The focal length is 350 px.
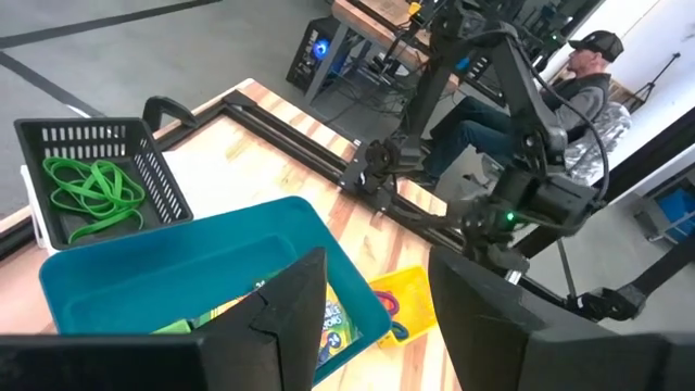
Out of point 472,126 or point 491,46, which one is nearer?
point 491,46

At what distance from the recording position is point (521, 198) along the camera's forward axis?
51.9 centimetres

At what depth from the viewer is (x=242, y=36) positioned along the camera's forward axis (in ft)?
9.34

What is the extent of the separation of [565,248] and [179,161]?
3237mm

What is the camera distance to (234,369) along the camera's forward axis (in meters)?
0.04

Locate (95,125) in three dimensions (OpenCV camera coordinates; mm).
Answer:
(-275, -79, 375)

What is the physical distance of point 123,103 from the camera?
1803 mm

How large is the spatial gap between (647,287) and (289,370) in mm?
957

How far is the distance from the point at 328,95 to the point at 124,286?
7.592ft

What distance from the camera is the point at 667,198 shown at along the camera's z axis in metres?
4.57

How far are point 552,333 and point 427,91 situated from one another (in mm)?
649

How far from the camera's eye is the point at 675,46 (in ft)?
12.76

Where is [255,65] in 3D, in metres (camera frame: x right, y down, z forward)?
(-0.708, -1.004, 2.642)

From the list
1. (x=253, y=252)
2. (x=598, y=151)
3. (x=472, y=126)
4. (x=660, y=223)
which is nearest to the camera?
(x=253, y=252)

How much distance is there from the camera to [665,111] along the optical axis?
4.15 metres

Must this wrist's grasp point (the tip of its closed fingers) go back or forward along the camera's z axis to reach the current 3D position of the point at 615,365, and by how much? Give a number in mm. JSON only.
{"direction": "back", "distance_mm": 68}

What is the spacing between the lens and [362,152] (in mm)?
891

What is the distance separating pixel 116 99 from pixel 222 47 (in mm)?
1039

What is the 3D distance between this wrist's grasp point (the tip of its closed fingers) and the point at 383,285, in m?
0.56

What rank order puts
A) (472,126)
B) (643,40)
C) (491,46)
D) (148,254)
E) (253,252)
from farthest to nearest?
(643,40) → (472,126) → (491,46) → (253,252) → (148,254)

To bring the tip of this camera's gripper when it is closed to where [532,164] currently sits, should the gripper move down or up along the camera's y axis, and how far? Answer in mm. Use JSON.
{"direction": "up", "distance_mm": 68}

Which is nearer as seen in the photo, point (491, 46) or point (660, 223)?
point (491, 46)

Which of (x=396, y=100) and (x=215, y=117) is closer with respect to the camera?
(x=215, y=117)

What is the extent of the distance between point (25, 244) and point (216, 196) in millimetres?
262

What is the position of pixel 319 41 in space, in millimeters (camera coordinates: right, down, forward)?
(-207, -1086, 2424)

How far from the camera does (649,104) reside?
422.6 centimetres

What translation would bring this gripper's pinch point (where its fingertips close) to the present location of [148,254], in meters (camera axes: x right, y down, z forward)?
(-0.197, 0.033, 0.214)
